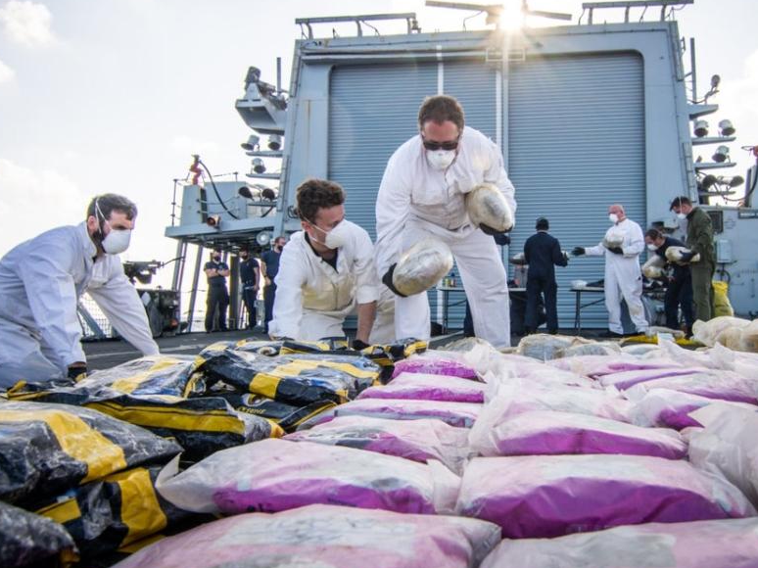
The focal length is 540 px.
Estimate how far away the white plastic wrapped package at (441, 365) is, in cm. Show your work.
Edges: (394, 364), (474, 369)
Real size ~ 29.9 cm
Size in pixels = sqrt((474 - 394)**2 + (369 - 364)**2) = 80 px
Depth = focal length * real size / size in pixels = 540 * 29.9 / 80 = 201.8 cm
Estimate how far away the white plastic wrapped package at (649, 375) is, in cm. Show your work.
Edges: (600, 384), (700, 370)
Real size ~ 33.5 cm
Size in pixels = sqrt((700 - 600)**2 + (384 - 370)**2) = 101 px
Depth = focal length * real size / size in pixels = 540 * 33.5 / 101 = 179.1 cm
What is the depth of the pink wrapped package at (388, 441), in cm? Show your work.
Edges: (288, 434), (461, 469)
Real size ~ 36.1 cm
Size in pixels = sqrt((461 - 288)**2 + (469 - 434)**2) = 177 px
Depth = focal length * real size / size in pixels = 540 * 36.1 / 177 = 110.1 cm
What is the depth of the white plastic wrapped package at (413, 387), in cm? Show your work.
Edges: (362, 391), (484, 395)
Real size ~ 36.8 cm
Size in pixels = sqrt((484 - 362)**2 + (395 - 391)**2) = 122 px
Depth = focal length * real size / size in pixels = 540 * 36.8 / 122 = 162.9 cm
